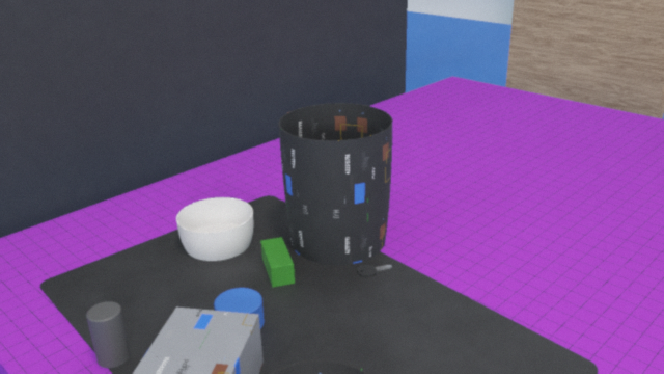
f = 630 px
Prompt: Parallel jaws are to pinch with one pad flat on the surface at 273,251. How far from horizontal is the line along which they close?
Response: 90 deg

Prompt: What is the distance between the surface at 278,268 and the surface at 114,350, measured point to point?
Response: 186 mm

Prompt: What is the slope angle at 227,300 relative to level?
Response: 0 deg

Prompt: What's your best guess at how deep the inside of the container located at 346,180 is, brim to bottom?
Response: 150 mm

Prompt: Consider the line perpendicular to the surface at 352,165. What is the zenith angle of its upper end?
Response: 89 deg

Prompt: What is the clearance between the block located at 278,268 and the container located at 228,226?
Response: 24 mm

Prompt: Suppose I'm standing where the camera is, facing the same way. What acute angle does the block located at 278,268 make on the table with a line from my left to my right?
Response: 74 deg

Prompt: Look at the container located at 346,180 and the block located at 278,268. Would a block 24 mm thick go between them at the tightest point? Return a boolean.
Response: false

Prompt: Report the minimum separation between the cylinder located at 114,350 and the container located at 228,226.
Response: 156 mm

